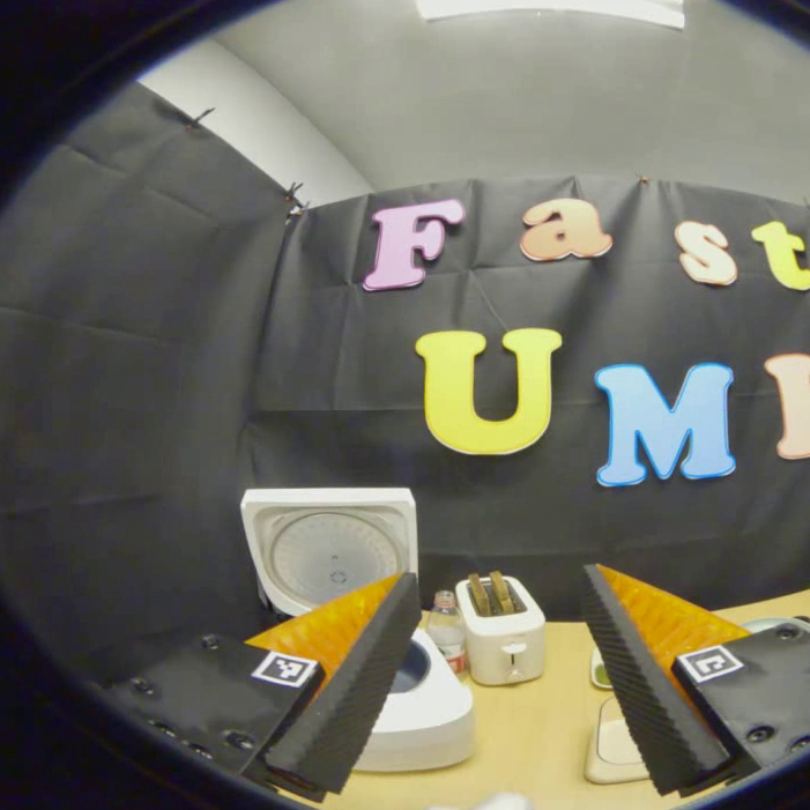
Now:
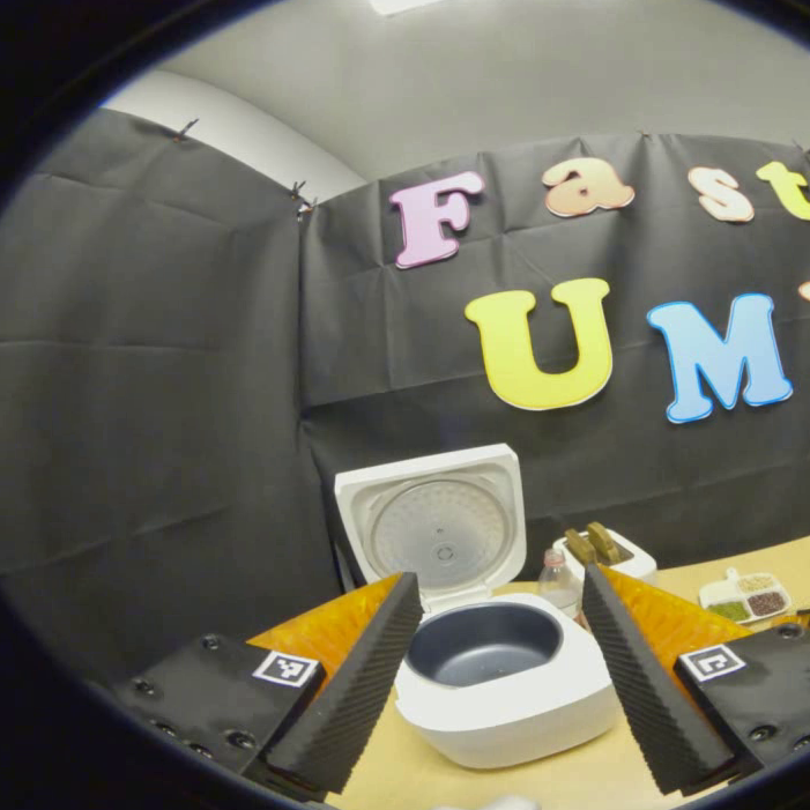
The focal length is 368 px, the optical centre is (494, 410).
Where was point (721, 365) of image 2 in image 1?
[663, 434]
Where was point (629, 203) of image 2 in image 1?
[603, 254]
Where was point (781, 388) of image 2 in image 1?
[723, 464]
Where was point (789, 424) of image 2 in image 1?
[725, 500]
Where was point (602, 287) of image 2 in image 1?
[555, 339]
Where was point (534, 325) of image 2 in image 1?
[479, 368]
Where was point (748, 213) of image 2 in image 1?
[730, 276]
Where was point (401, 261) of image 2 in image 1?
[368, 283]
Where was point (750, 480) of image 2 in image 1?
[672, 548]
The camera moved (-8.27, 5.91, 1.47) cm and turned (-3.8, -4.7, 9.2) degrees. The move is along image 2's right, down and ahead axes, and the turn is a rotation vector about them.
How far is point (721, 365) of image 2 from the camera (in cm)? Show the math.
Same point in image 1: (663, 434)
Lens distortion: too large to triangulate
Depth: about 77.9 cm
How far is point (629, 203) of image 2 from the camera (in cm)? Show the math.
Same point in image 1: (603, 254)
Lens distortion: too large to triangulate
Depth: about 82.8 cm
